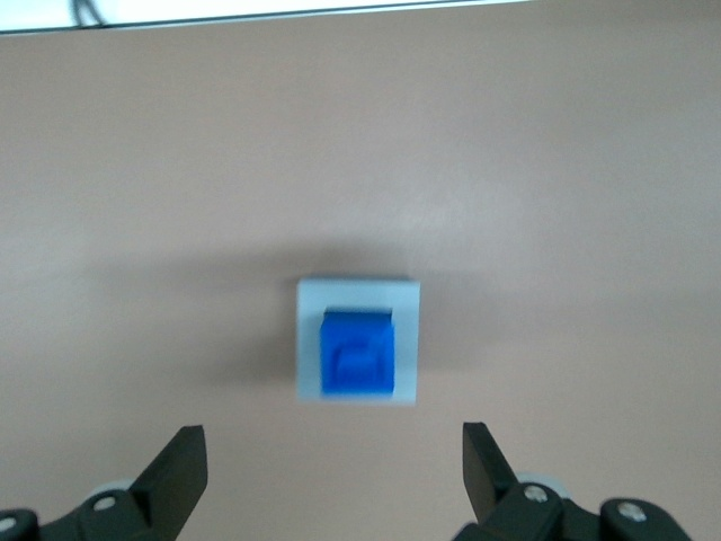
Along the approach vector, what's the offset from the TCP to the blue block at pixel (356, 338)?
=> The blue block at pixel (356, 338) is 13.9 centimeters ahead.
